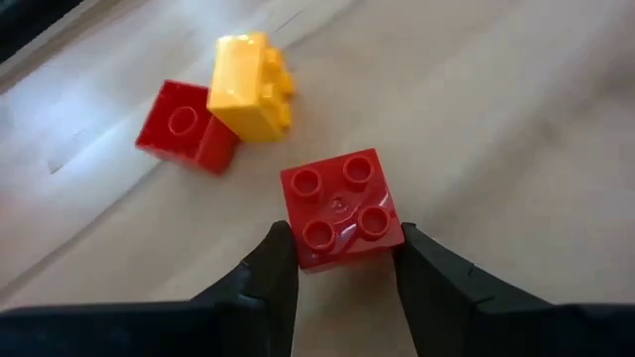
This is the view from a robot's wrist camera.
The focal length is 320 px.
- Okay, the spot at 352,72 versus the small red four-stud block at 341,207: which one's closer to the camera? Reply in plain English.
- That would be the small red four-stud block at 341,207.
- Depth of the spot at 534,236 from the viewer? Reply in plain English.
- 11.2 cm from the camera.
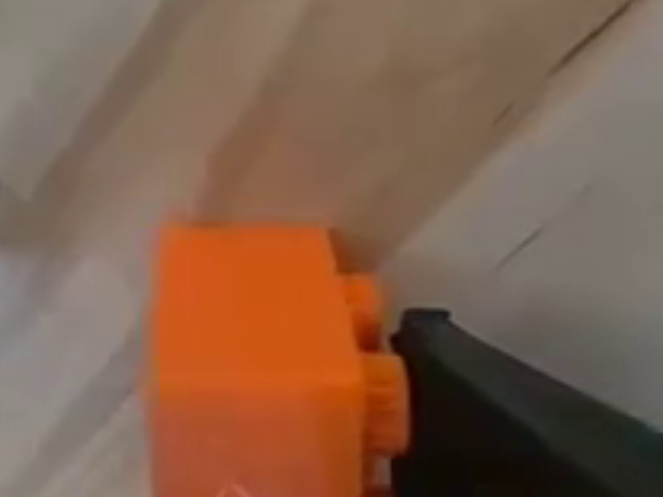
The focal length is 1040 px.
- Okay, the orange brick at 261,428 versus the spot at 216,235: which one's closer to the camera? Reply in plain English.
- That would be the orange brick at 261,428.
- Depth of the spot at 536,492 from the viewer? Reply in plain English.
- 8.1 cm from the camera.
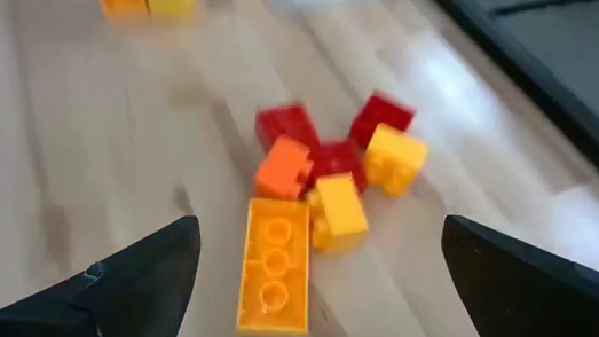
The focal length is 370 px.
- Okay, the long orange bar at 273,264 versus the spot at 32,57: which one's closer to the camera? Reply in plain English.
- That would be the long orange bar at 273,264.
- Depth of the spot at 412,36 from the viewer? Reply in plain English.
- 33.0 cm from the camera.
